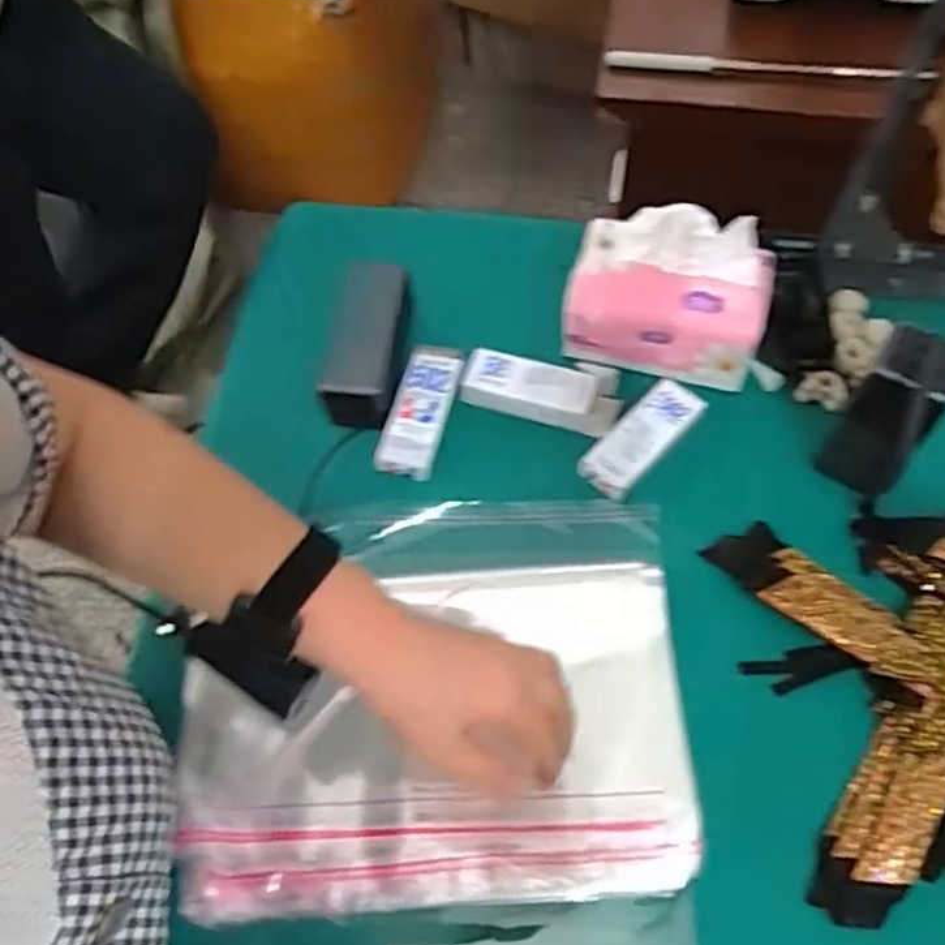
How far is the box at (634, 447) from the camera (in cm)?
63.3
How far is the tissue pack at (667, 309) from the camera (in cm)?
63.9
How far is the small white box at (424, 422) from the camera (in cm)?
64.8
